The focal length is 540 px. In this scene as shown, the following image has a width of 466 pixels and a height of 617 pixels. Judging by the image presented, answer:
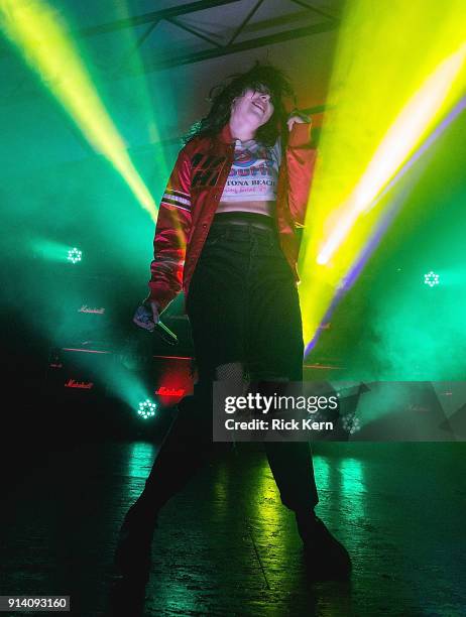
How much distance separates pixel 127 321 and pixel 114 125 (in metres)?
2.52

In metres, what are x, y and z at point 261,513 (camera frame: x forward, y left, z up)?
(2.13, -0.11, -0.81)

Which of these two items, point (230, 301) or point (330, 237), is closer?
point (230, 301)

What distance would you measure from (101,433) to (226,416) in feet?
17.4

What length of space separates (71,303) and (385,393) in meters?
4.23

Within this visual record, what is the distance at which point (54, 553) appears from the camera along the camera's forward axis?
142 cm

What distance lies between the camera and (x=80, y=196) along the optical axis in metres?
7.44

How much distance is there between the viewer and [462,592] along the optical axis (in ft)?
4.15

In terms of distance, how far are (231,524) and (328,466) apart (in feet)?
7.02

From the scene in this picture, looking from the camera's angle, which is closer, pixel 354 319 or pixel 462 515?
pixel 462 515

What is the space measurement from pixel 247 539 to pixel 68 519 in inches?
24.4

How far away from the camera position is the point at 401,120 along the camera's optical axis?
5703 mm

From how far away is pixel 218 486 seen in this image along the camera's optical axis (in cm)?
282

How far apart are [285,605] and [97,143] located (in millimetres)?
6646

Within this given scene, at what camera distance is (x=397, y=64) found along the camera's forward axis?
537cm

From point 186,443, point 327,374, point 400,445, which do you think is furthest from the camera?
point 327,374

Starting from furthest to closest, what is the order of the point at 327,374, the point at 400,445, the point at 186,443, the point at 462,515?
the point at 327,374, the point at 400,445, the point at 462,515, the point at 186,443

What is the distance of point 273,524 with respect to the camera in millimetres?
1930

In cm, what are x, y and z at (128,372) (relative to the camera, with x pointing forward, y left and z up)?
(681, 132, -81)

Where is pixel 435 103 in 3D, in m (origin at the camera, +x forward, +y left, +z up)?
(5.92, -2.22, 2.25)

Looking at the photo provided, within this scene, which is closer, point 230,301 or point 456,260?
point 230,301

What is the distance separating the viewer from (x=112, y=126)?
6883 millimetres

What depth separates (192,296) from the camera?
1.69m
